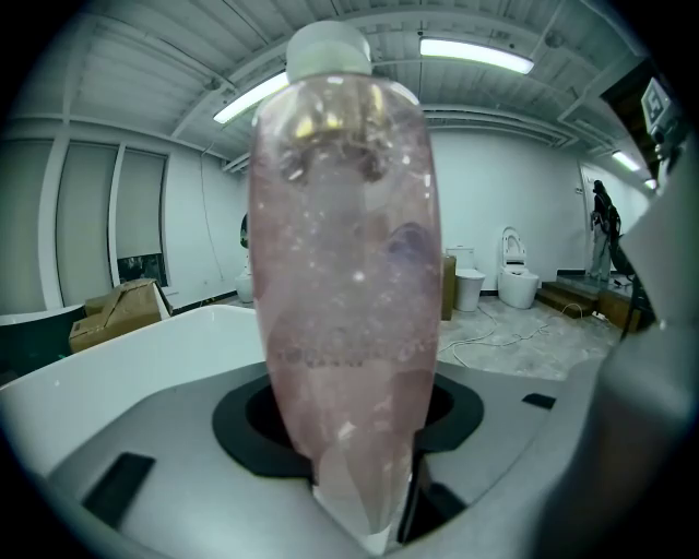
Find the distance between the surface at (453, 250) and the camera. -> Measured from the camera, the surface at (453, 250) is 190.3 cm away.
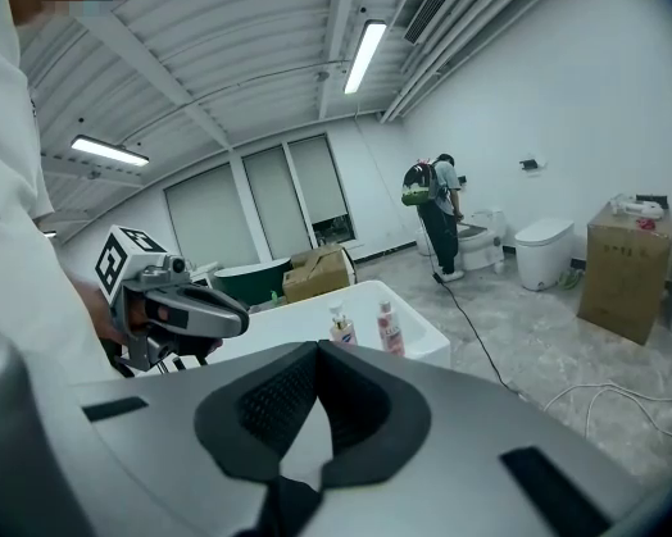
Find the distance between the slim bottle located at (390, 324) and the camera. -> Measured from the camera, the slim bottle located at (390, 324) is 53.7 cm away.
